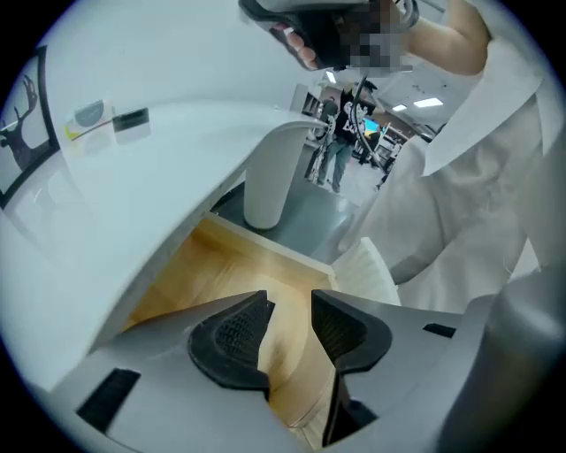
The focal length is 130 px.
How far apart are the spot at pixel (378,295) and the spot at pixel (270,166) in real space, point to point? Tell me briefly.
Answer: Somewhere around 67.2 centimetres.
How far apart are the spot at pixel (309,269) and the spot at pixel (199,234) in real space, point to point? Tell me briefly.
Answer: Somewhere around 21.4 centimetres.
How far apart are the spot at pixel (258,224) and the spot at pixel (342,115) in real space, point to point? Tell me briefly.
Answer: Somewhere around 159.2 centimetres.
